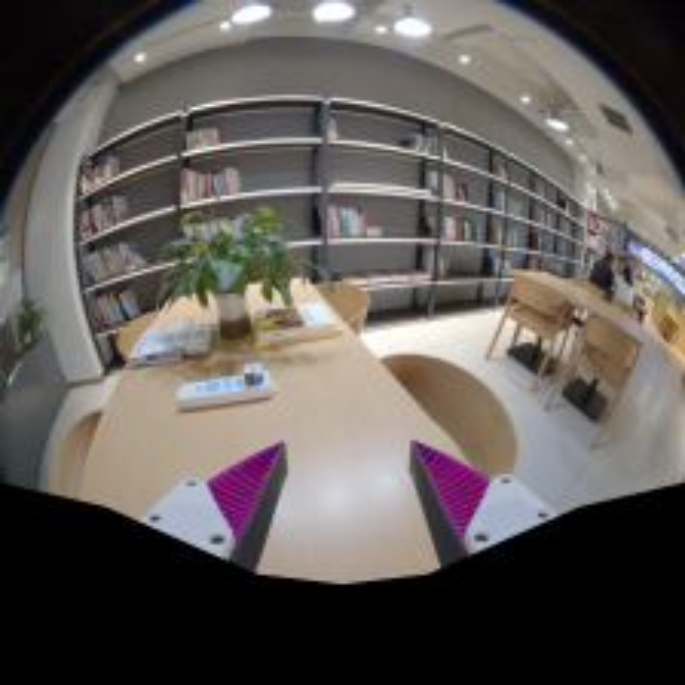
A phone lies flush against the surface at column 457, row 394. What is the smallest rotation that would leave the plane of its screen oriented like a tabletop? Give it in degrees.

about 67°

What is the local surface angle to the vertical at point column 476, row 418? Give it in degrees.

about 21°

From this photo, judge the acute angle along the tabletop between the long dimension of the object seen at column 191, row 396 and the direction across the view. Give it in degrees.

about 18°

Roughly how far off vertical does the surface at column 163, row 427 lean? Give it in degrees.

about 90°

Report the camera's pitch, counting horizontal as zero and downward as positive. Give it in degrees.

about 30°

